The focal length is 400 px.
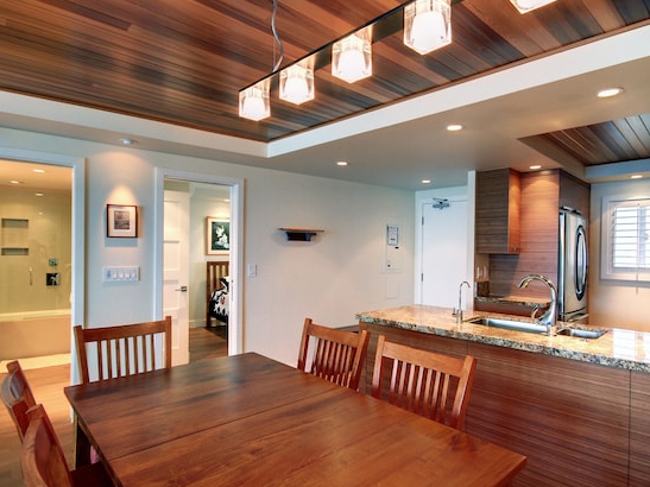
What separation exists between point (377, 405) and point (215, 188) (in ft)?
17.9

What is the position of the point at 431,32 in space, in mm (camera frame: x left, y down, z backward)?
(-305, -601, -1137)

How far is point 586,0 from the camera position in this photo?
4.92 feet

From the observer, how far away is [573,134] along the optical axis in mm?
3303

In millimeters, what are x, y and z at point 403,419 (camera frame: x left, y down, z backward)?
(-277, 621, -1416)

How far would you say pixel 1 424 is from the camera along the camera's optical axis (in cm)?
305

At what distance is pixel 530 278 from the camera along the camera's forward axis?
239 cm

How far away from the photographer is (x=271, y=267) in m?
4.22

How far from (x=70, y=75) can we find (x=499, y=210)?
11.9ft

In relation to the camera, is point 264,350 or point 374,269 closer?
point 264,350

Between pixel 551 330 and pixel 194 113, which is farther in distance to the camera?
pixel 194 113

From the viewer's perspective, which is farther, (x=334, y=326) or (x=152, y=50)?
(x=334, y=326)

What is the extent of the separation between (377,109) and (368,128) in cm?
14

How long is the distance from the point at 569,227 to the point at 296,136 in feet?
9.48

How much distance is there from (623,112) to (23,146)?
384cm

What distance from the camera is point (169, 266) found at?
14.1 ft

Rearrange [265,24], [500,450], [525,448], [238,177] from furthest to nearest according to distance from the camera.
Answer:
1. [238,177]
2. [525,448]
3. [265,24]
4. [500,450]

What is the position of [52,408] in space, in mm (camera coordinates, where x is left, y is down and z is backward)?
(2229, 1348, -3334)

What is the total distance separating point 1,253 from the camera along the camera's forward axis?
5.70m

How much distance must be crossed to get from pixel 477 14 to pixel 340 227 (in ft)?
11.0

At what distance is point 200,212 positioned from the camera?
21.8 feet

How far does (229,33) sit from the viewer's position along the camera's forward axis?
5.88 feet

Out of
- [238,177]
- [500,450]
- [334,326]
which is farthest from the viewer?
[334,326]
